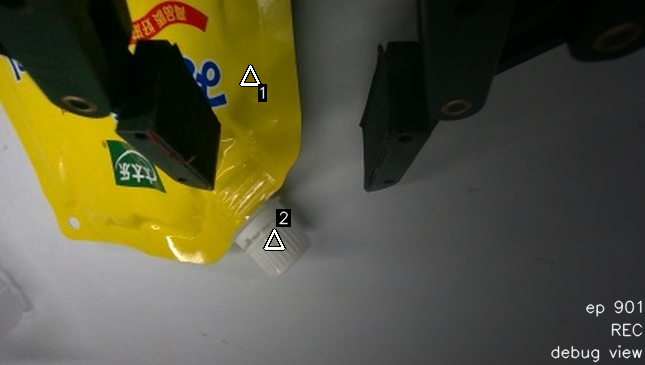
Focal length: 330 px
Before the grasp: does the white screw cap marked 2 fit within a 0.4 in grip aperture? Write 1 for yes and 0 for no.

0

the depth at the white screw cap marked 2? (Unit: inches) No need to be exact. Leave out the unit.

5

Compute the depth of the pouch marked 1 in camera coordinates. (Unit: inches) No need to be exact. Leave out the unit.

4

